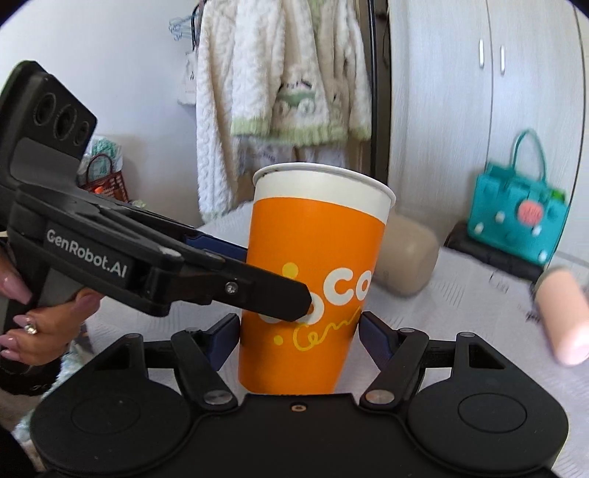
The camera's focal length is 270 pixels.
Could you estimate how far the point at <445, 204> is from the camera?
Its depth is about 0.848 m.
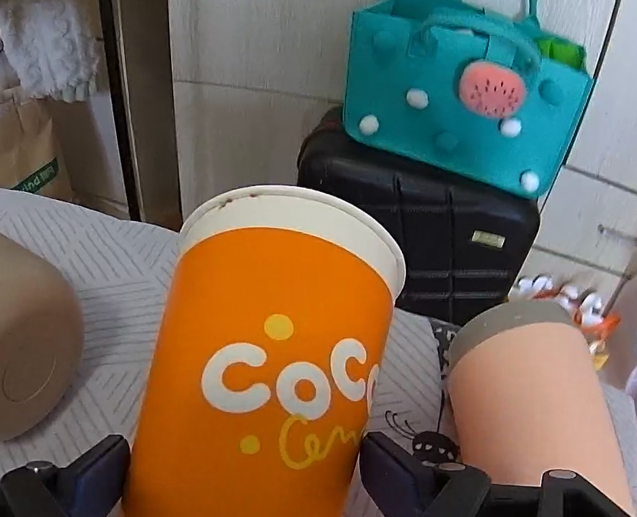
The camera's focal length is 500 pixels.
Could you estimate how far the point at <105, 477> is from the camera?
Its depth is about 0.100 m.
